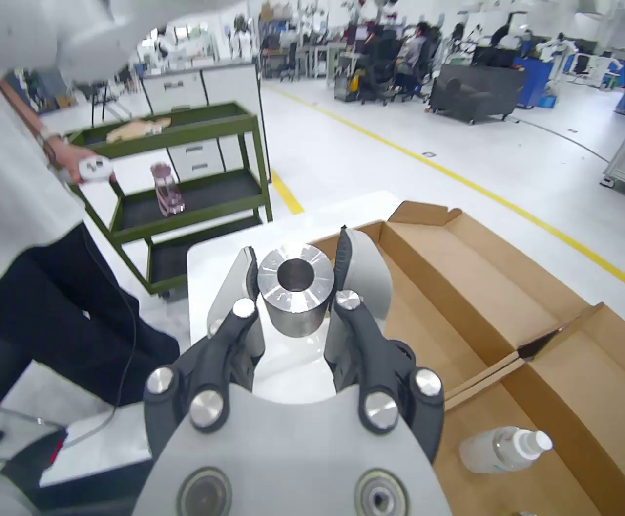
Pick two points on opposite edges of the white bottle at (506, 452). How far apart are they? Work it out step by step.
Physical size: about 4.2 cm
Opposite edges: (502, 426), (509, 472)
Size in the image = sqrt((509 - 502)^2 + (472 - 426)^2) = 47 px
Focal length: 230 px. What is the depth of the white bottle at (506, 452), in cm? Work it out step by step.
Distance = focal length * physical size / size in the image = 230 * 4.2 / 47 = 20.6 cm
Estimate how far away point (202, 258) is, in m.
0.56
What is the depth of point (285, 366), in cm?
37.0
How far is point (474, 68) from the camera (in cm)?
242.5
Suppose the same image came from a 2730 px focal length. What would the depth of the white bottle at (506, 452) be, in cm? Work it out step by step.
Distance = focal length * physical size / size in the image = 2730 * 4.2 / 47 = 244.0 cm
